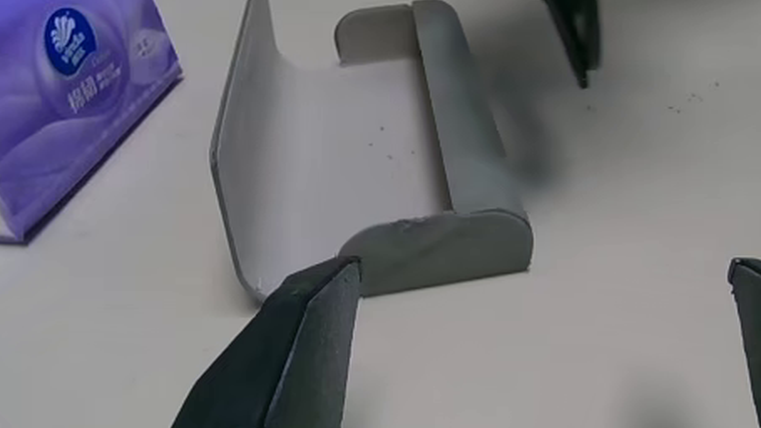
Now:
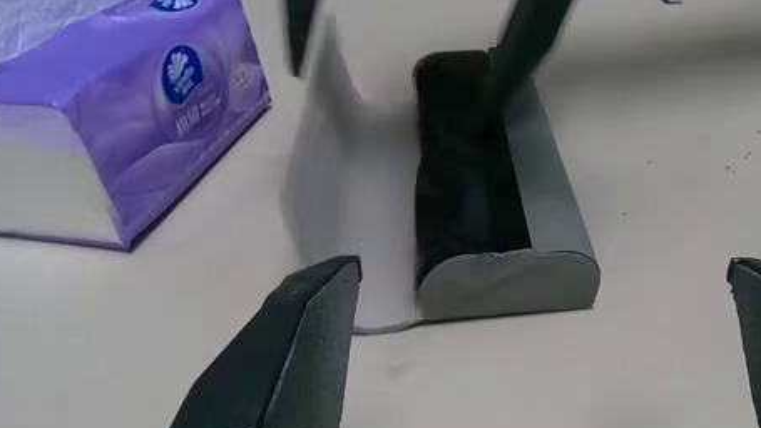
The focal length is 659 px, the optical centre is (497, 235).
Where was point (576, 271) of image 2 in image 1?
[506, 232]
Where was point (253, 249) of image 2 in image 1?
[162, 231]
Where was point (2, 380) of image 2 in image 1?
out of view
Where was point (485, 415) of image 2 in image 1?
[415, 391]
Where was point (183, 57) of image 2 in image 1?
[69, 22]
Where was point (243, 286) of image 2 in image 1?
[151, 271]
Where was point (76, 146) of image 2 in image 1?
out of view
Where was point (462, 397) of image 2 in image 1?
[390, 373]
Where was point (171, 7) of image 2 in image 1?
out of view
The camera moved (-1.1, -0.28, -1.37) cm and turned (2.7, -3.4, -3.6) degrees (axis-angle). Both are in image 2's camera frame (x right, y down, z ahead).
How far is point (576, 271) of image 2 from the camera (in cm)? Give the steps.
In image 1: (506, 232)
Lens distortion: small
With the camera's turn undone = (506, 232) rotated by (-2.7, 3.4, 3.6) degrees = (544, 265)
Parallax in x = 544 - 576 = -32 px
Pixels from centre = 544 - 497 = 47 px
Depth = (focal length * move right - pixels from centre * move ahead) / parallax = (659 * (-1.1) - 47 * (-1.37)) / (-32) = (-724.9 - (-64.39)) / (-32) = -660.51 / (-32) = 20.6 cm
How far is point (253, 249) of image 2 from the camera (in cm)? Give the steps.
In image 1: (162, 231)
Lens distortion: small
With the camera's turn undone = (162, 231) rotated by (-2.7, 3.4, 3.6) degrees = (210, 242)
Parallax in x = 210 - 253 = -43 px
Pixels from centre = 210 - 497 = -287 px
Depth = (focal length * move right - pixels from centre * move ahead) / parallax = (659 * (-1.1) - (-287) * (-1.37)) / (-43) = (-724.9 - 393.19) / (-43) = -1118.09 / (-43) = 26.0 cm
